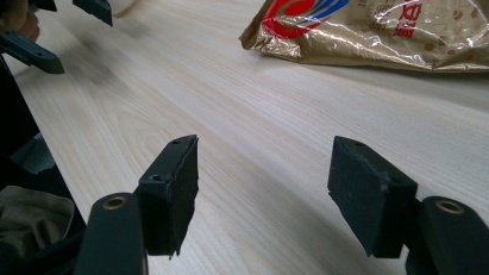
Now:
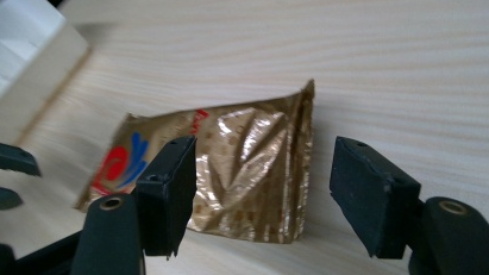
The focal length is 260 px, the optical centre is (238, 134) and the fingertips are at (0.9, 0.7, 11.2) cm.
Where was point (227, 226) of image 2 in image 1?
[481, 63]
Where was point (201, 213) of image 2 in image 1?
[434, 51]
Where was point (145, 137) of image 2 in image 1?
out of view
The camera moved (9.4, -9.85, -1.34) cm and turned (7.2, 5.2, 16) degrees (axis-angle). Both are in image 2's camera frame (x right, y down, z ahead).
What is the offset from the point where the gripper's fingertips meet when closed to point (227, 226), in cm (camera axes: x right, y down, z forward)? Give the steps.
Same point in image 1: (481, 63)
Lens distortion: small
Without the rotation = (481, 63) rotated by (-7.2, -5.2, -16) degrees = (412, 47)
Disparity in x = 412 − 227 = 185 px
Pixels from centre = 412 − 238 = 174 px
Depth = (focal length × move right − pixels from centre × move ahead) ÷ disparity = (260 × 9.4 − 174 × (-1.34)) ÷ 185 = (2444 − (-233.16)) ÷ 185 = 2677.16 ÷ 185 = 14.5 cm
Right of the camera = (x − centre x) × depth ÷ focal length = (227 − 238) × 14.5 ÷ 260 = -0.6 cm
Down from the camera = (y − centre y) × depth ÷ focal length = (226 − 134) × 14.5 ÷ 260 = 5.1 cm
From the fingertips = (right, down, depth) − fingertips = (-0.6, 5.1, 14.5) − (0.9, 0.7, 11.2) = (-1.5, 4.4, 3.3) cm
Between the fingers? no
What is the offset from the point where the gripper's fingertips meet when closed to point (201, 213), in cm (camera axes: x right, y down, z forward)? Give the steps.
Same point in image 1: (434, 51)
Lens distortion: small
Without the rotation = (434, 51) rotated by (-7.2, -5.2, -16) degrees = (370, 47)
Disparity in x = 370 − 201 = 169 px
Pixels from centre = 370 − 238 = 132 px
Depth = (focal length × move right − pixels from centre × move ahead) ÷ disparity = (260 × 9.4 − 132 × (-1.34)) ÷ 169 = (2444 − (-176.88)) ÷ 169 = 2620.88 ÷ 169 = 15.5 cm
Right of the camera = (x − centre x) × depth ÷ focal length = (201 − 238) × 15.5 ÷ 260 = -2.2 cm
Down from the camera = (y − centre y) × depth ÷ focal length = (213 − 134) × 15.5 ÷ 260 = 4.7 cm
From the fingertips = (right, down, depth) − fingertips = (-2.2, 4.7, 15.5) − (0.9, 0.7, 11.2) = (-3.1, 4.0, 4.3) cm
Between the fingers? no
